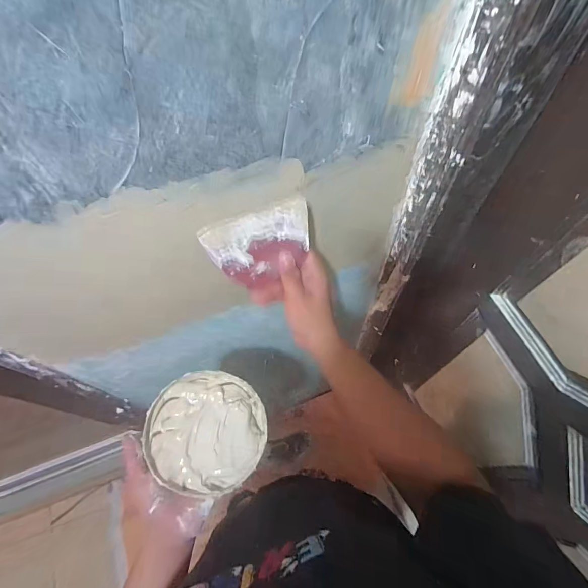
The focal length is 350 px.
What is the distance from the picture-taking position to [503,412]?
61.5 cm

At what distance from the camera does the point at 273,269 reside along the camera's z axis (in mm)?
434

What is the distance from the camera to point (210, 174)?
0.34 meters

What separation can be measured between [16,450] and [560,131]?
1754 mm

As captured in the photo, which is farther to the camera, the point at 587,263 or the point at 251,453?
the point at 251,453

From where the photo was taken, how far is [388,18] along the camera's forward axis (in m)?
0.28

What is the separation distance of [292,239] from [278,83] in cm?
16.8

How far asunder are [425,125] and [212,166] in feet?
0.78

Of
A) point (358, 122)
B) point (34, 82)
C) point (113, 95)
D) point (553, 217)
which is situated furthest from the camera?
point (553, 217)

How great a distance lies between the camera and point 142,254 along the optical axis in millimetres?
567

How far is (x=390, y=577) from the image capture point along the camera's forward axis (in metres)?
0.43

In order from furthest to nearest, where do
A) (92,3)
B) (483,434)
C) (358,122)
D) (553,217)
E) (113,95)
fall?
(483,434) → (553,217) → (358,122) → (113,95) → (92,3)

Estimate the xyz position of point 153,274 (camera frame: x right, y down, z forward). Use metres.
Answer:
(-0.236, -0.033, 0.589)

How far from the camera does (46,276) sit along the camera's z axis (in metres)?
0.46

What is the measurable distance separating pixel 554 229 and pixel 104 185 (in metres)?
0.47

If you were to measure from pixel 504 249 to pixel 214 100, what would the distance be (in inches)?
16.28

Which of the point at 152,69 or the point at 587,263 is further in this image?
the point at 587,263

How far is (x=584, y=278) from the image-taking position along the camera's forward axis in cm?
38.1

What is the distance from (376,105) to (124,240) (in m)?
0.40

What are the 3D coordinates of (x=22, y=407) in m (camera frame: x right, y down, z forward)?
(-1.007, 0.422, 1.306)

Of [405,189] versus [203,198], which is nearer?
[203,198]

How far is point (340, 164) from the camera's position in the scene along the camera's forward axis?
0.40 metres

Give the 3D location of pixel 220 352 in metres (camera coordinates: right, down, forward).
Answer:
(-0.146, 0.117, 0.702)
